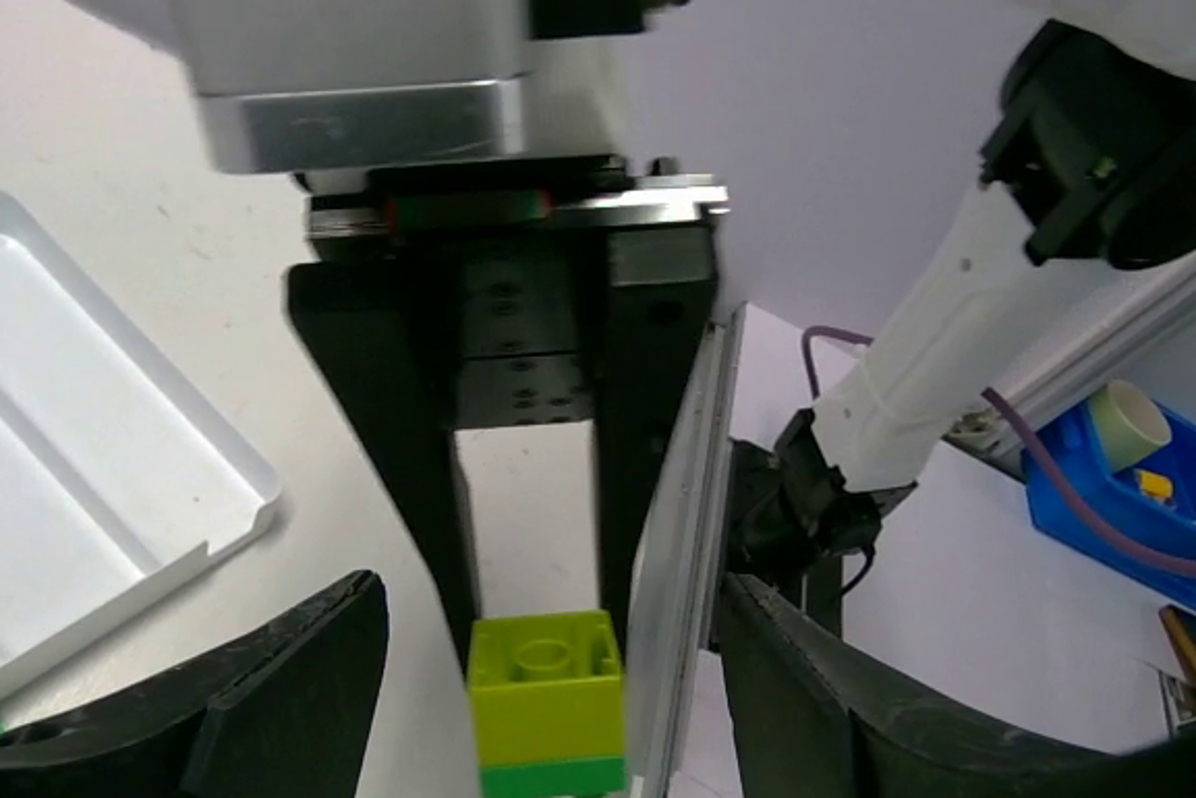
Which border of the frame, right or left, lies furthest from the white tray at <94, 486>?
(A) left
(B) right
B

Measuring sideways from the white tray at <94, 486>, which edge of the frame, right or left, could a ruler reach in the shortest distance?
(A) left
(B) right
A

